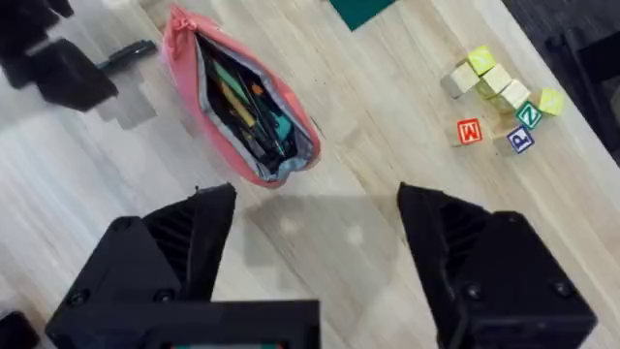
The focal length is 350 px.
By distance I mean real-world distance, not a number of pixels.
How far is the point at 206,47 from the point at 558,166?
484mm

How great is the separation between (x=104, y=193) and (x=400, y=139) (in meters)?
0.374

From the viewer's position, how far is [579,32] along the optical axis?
146.1 cm

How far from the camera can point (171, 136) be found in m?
0.437

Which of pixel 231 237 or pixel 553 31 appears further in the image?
pixel 553 31

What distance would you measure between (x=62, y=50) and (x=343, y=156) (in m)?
0.307

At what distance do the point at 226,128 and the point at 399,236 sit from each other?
0.847 ft

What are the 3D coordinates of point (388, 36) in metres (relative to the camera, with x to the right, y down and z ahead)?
(0.100, -0.178, 0.472)

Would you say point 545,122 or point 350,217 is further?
point 545,122

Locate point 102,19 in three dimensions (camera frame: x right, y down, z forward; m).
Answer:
(-0.260, -0.184, 0.434)

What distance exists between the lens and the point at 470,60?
1.477 ft

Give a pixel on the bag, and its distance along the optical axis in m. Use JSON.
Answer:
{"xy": [237, 102], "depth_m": 0.416}

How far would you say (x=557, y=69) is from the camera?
1433mm

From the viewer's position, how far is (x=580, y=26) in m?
1.466

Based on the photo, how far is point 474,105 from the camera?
48.0 centimetres

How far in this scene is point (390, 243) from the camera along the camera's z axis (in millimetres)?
459

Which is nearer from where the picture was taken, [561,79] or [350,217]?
[350,217]

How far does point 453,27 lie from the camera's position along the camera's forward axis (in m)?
0.483
